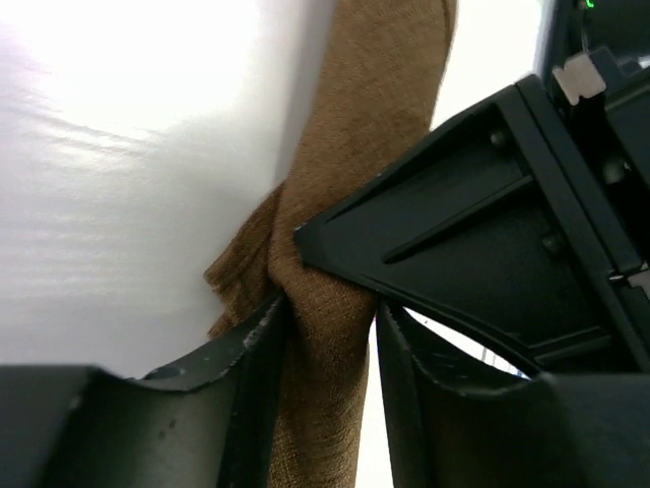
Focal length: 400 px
**Question:** So how far away from us is pixel (x=577, y=329) in this picture? (Unit: meters)
**Answer:** 0.095 m

**Question:** I want to know how far pixel (x=298, y=134) is from the camera. (Unit: meters)
**Answer:** 0.148 m

**Question:** For this image, determine the depth of pixel (x=312, y=333). (Unit: meters)
**Answer:** 0.134 m

**Question:** Camera-to-pixel (x=441, y=345) range? (Unit: meters)
**Answer:** 0.095 m

**Question:** depth of pixel (x=249, y=158)
(Unit: meters)
**Answer:** 0.135 m

**Question:** Please estimate how far pixel (x=441, y=345) lies from pixel (x=298, y=134). (Unit: meters)
**Answer:** 0.092 m

